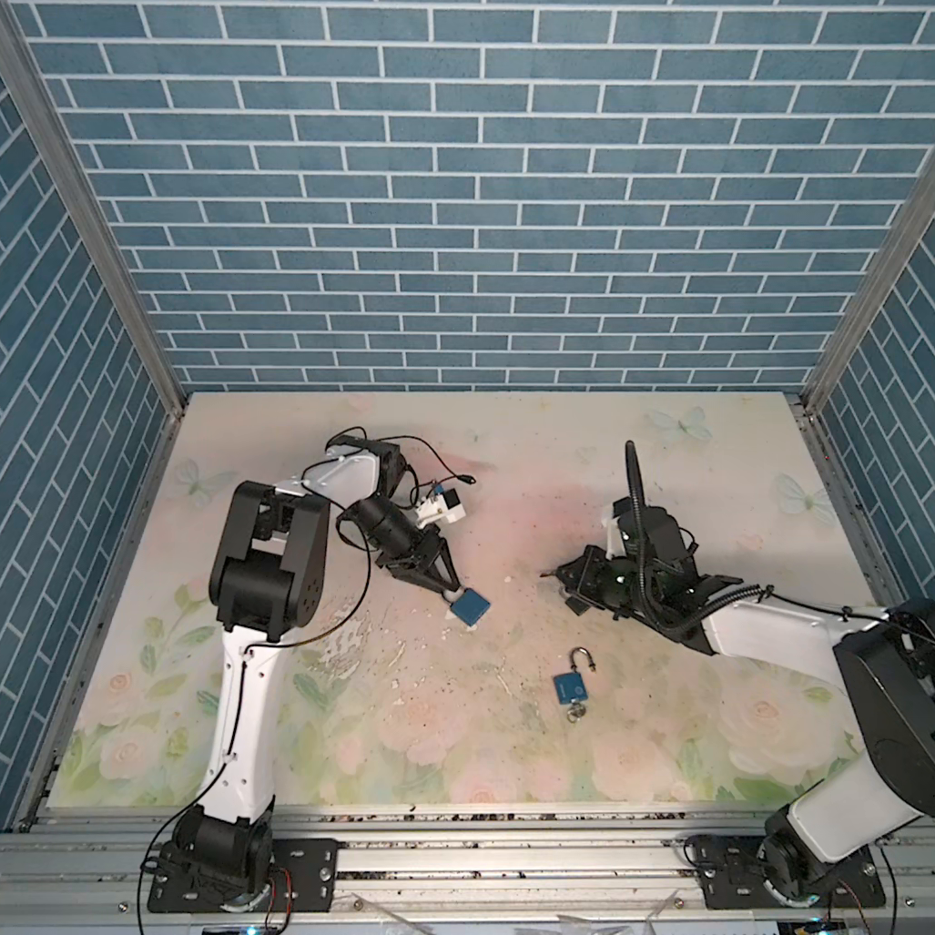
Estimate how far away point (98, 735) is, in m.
0.858
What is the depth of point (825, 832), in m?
0.620
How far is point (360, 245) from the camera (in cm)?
102.5
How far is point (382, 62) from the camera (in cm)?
82.9
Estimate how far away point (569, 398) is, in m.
1.247
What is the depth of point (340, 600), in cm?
97.6
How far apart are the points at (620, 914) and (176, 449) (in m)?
0.956
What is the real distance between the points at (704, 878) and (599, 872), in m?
0.115
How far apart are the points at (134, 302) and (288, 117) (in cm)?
41.3
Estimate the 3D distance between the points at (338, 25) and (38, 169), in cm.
44.3
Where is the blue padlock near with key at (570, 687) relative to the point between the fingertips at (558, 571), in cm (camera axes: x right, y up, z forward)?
0.9, -14.5, -5.2
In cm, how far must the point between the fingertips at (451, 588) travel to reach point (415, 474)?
17.3
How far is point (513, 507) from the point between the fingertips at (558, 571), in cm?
17.5
